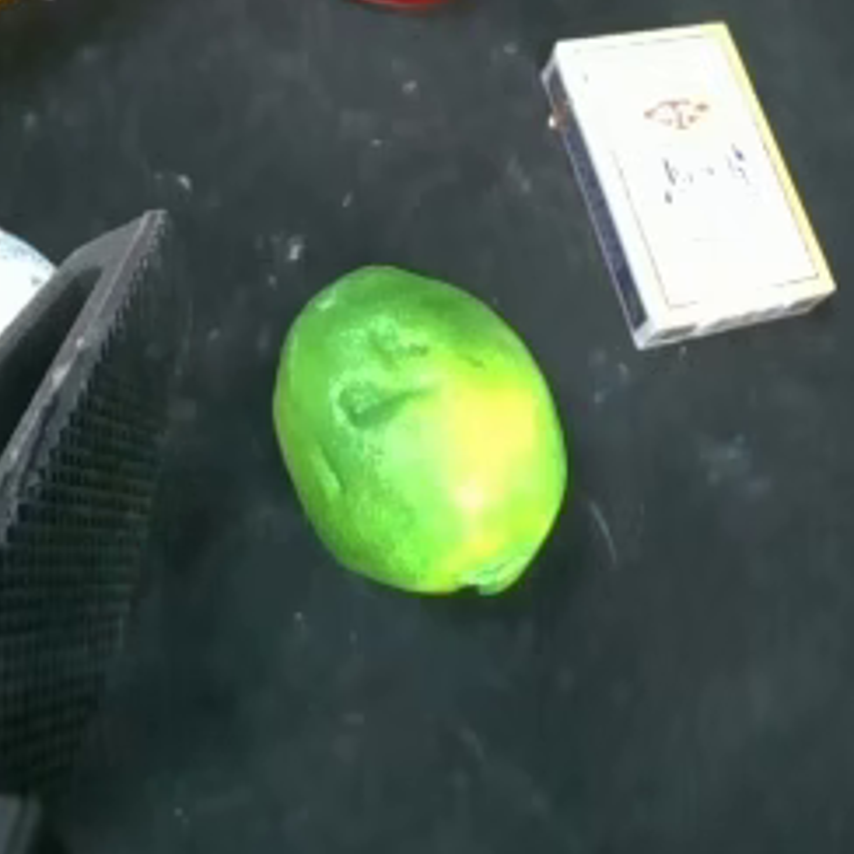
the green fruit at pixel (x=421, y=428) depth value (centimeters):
25
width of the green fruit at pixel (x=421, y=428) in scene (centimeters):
7
